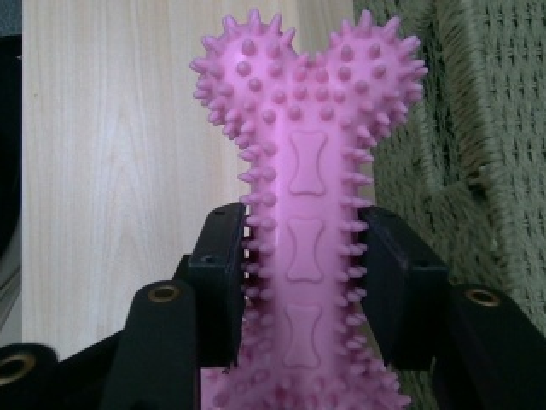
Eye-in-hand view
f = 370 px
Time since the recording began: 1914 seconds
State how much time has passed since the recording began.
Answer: 1914 seconds have passed since the recording began.
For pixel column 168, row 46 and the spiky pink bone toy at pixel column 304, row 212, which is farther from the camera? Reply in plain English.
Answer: That would be pixel column 168, row 46.
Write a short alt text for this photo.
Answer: A black gripper holds a spiky pink bone-shaped toy above a pale wood-grain surface and a greenish woven one.
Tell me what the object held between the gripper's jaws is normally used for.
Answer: A dog to chew on
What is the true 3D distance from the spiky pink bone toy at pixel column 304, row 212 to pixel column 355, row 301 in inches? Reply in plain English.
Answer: I get 0.8 inches.
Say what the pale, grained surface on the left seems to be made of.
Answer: It seems to be made of light wood or a wood-look laminate.
